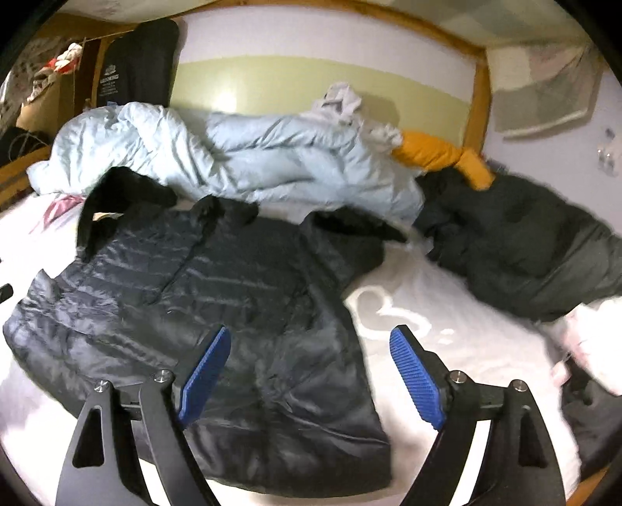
Measured in 3D, the distance from the point at (285, 369) to the point at (436, 183) is 0.77 m.
The point at (120, 307) is more remote from the camera than the point at (227, 345) by 0.14 m.
The point at (119, 242) has a depth from the camera of 0.35 m.
The 3D distance between the point at (120, 307) and the point at (278, 81) comes to 0.98 m.
